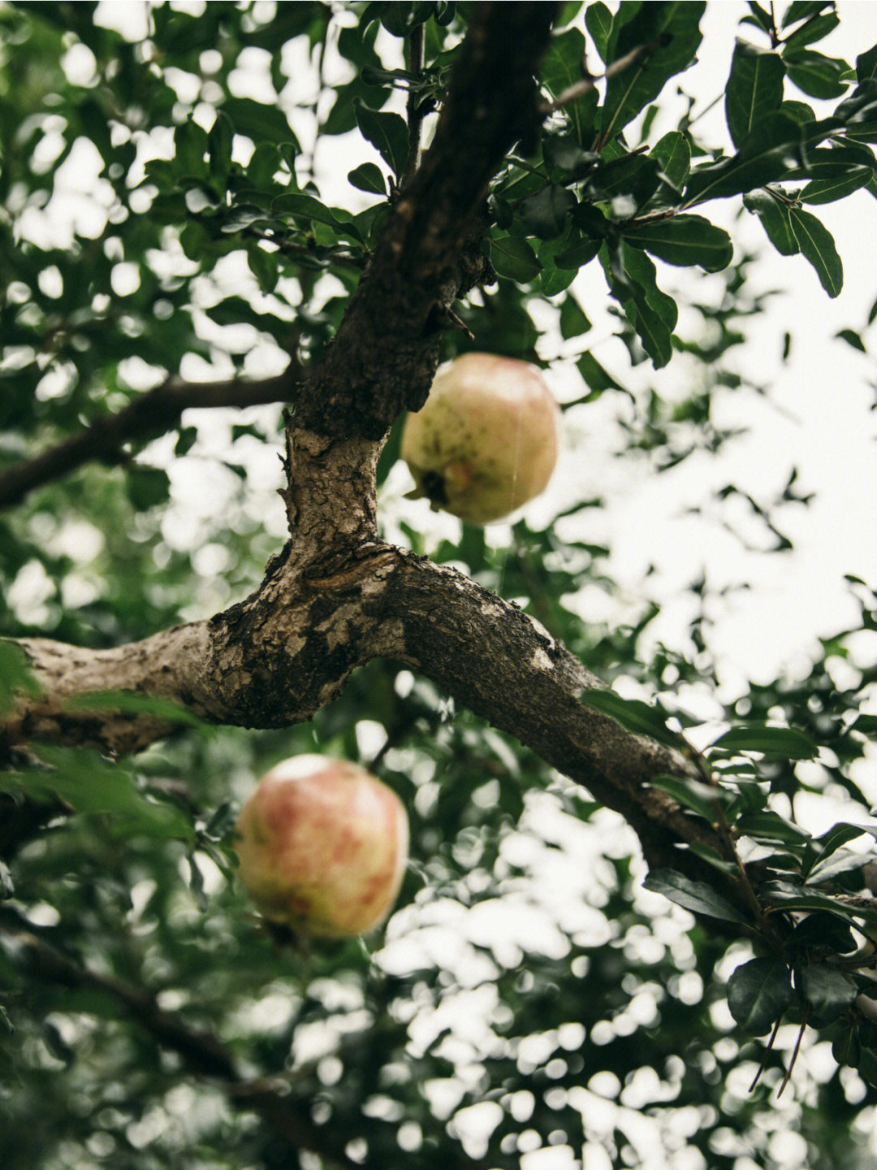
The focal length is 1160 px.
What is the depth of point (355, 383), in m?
0.438
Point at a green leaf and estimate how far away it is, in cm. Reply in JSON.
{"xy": [100, 791], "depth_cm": 32.2}
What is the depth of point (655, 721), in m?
0.426
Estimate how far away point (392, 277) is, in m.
0.395
